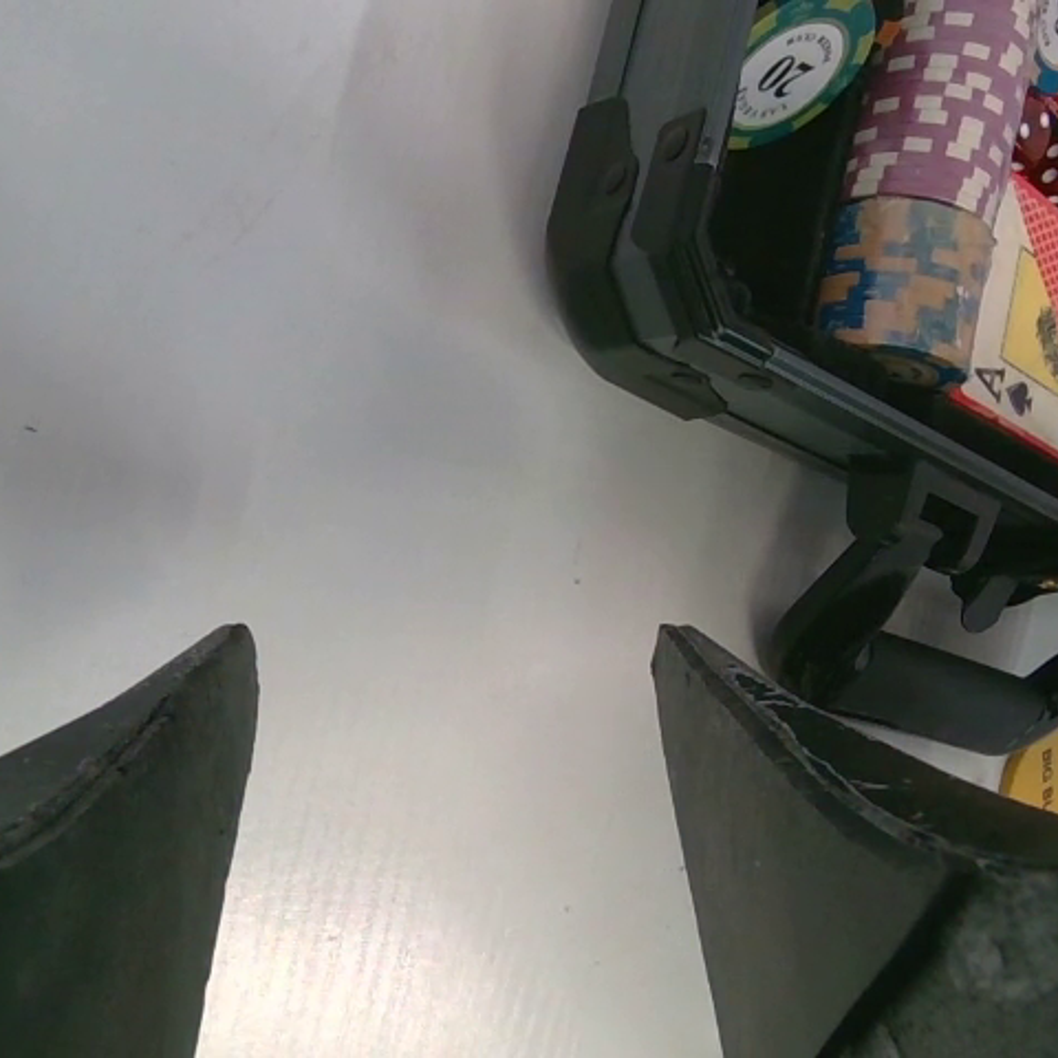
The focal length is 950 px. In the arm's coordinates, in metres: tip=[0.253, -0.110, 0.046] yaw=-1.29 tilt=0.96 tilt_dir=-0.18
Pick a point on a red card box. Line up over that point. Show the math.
Red card box: at (1050, 331)
Going straight down, the gripper lands at: (346, 614)
Error right in the image: about 0.196 m
Error up in the image: about 0.064 m
Image right, in the arm's axes = (cos(yaw), sin(yaw)) = (cos(-1.29), sin(-1.29)) = (0.277, -0.961)
Image up, in the arm's axes = (-sin(yaw), cos(yaw)) = (0.961, 0.277)
Move = error right * image right + error up * image up = 0.196 * (0.277, -0.961) + 0.064 * (0.961, 0.277) = (0.116, -0.171) m
New position = tip + move = (0.253, -0.110) + (0.116, -0.171) = (0.369, -0.281) m
Distance to move = sqrt(0.116^2 + (-0.171)^2) = 0.207 m
Lined up already (within 0.02 m)? 0.207 >= 0.02, so no
